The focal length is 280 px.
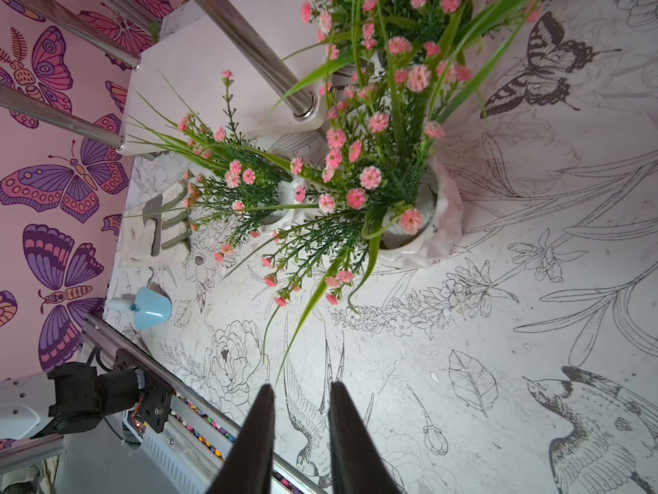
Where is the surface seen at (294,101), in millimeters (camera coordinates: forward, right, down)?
(273, -36, -136)

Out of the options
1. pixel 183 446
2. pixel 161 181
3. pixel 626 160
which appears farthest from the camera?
pixel 161 181

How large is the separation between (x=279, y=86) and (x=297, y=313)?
0.773 feet

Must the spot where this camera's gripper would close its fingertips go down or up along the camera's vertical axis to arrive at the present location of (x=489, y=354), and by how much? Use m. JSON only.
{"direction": "down", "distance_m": 0.034}

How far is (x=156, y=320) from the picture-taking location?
478 mm

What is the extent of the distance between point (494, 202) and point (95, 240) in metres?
0.839

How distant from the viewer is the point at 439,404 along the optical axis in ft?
0.857

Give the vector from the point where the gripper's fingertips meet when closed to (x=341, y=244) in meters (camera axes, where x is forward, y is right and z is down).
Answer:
(0.093, 0.017, -0.051)

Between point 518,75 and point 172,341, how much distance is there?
0.571 meters

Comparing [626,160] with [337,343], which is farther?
[337,343]

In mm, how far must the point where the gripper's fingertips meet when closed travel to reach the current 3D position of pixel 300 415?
268

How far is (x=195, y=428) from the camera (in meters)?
0.407

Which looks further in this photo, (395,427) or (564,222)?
(395,427)

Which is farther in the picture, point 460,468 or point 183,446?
point 183,446

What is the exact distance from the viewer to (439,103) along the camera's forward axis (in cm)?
14.6

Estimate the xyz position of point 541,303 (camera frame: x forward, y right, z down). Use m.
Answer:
(0.237, 0.164, 0.041)

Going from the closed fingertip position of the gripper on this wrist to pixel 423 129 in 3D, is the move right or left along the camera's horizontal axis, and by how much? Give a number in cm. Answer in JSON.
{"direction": "right", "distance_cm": 5.5}

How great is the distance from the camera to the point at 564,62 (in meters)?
0.249

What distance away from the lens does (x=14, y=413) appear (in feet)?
0.991

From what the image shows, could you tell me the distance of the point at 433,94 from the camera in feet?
0.445

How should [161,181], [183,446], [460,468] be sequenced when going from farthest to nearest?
[161,181] > [183,446] > [460,468]

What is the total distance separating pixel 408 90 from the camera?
0.508 feet

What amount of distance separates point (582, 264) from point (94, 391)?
60.3cm

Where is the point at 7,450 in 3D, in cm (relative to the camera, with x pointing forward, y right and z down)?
(53.6, -70.0, 41.3)

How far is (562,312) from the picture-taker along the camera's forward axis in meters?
0.231

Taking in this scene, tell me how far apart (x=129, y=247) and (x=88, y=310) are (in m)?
0.251

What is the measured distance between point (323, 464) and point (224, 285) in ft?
0.828
